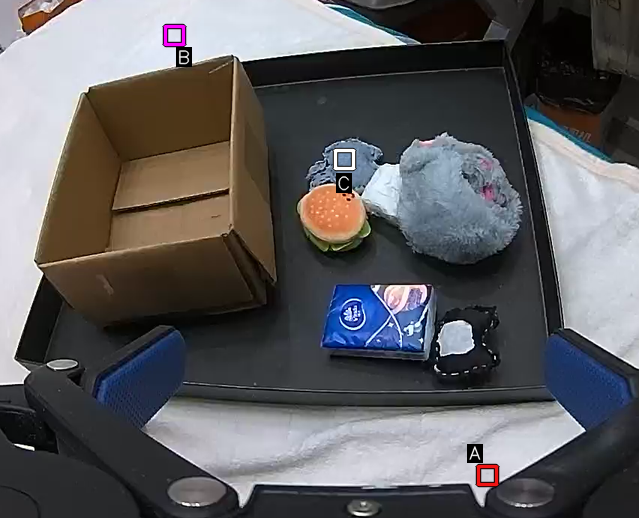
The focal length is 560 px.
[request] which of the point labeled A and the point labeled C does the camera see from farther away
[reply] point labeled C
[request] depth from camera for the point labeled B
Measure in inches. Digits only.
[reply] 27.7
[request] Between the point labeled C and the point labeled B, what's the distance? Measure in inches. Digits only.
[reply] 15.2
